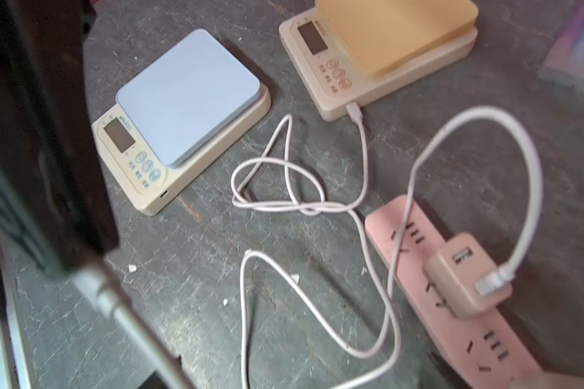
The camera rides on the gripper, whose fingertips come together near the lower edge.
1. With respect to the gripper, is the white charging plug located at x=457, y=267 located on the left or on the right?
right
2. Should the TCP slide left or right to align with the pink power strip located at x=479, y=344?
right
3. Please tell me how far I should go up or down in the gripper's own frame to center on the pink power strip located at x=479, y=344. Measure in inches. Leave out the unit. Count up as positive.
-3.2
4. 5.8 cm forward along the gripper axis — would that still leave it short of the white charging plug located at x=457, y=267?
Yes
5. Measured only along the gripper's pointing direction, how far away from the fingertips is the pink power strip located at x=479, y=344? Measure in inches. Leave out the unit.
3.2
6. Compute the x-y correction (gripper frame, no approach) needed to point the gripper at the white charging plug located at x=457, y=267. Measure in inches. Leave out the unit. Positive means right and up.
(3.7, -1.0)
